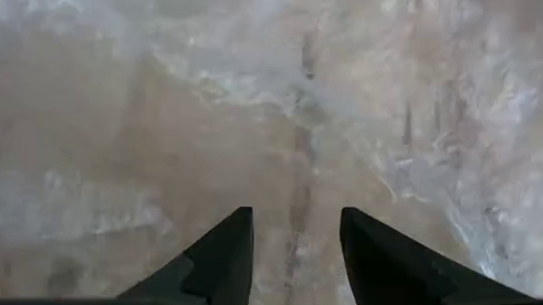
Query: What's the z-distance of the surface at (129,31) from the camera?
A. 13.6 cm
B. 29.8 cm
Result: A.
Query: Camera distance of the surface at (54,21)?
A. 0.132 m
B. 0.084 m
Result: A.
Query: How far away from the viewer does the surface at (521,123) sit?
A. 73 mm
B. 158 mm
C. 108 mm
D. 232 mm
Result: B.
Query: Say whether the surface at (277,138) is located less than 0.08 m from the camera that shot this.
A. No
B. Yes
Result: A.
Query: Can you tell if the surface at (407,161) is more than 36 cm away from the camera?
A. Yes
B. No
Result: B.
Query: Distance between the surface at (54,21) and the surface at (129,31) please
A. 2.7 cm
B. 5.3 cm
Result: A.
